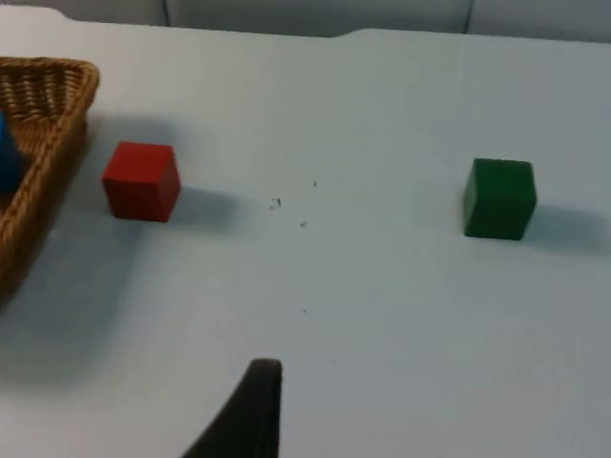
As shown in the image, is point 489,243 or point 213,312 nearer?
point 213,312

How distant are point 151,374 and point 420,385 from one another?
7.73 inches

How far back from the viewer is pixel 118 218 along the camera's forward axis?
535 mm

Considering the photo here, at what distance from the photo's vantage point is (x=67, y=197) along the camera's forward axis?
55.4 centimetres

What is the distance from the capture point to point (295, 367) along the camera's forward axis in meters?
0.431

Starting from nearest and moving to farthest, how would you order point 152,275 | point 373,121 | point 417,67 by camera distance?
1. point 152,275
2. point 373,121
3. point 417,67

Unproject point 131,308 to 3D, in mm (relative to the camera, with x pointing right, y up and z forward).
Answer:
(-139, -51, 469)

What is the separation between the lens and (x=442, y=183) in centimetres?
56.0

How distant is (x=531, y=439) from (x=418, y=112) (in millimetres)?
368

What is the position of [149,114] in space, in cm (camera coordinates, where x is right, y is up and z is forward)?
(-17.0, 14.4, 64.0)

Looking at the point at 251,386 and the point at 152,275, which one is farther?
the point at 152,275

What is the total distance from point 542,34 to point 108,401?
2.236 feet

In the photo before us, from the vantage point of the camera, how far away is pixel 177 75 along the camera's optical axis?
0.688 meters

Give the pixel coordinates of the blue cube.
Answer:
(5, 154)

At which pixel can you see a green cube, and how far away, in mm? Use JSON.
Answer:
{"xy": [498, 197], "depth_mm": 477}

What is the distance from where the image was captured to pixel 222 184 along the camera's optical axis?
1.850ft

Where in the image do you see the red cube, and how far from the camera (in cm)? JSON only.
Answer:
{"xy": [141, 180], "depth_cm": 49.5}

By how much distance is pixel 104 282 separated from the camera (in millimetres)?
487

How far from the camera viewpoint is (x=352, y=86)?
26.36 inches

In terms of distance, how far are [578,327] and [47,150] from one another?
45.3cm
